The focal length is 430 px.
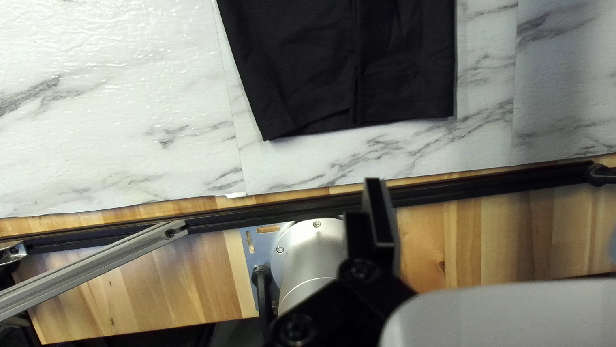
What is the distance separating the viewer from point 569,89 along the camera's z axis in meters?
0.46

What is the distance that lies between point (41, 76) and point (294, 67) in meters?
0.26

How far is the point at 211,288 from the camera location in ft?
1.79

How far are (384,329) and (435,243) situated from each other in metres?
0.47

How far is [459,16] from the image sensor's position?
434mm

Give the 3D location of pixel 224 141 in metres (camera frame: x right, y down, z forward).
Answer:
(-0.092, -0.035, 0.478)

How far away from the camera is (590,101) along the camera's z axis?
0.46 metres

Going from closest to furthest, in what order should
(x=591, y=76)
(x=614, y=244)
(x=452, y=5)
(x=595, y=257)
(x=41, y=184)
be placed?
(x=614, y=244), (x=452, y=5), (x=591, y=76), (x=41, y=184), (x=595, y=257)

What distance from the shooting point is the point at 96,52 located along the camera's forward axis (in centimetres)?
44.8

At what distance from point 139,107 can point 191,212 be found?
0.13 meters

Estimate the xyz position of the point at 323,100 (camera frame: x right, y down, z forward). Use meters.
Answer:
(0.017, -0.078, 0.455)

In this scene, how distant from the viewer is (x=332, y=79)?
449mm

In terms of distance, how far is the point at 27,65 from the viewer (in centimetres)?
45.2

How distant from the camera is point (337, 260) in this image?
16.43 inches

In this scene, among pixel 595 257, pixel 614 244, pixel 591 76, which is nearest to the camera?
pixel 614 244

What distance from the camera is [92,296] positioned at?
550 mm

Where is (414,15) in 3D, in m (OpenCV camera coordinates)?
(0.107, -0.158, 0.429)

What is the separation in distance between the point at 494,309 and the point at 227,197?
44.7 cm

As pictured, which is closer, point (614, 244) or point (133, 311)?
point (614, 244)

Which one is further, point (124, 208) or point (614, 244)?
point (124, 208)

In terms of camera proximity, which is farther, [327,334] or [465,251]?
[465,251]

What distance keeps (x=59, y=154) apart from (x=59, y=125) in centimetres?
3.4

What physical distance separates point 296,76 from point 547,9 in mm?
265
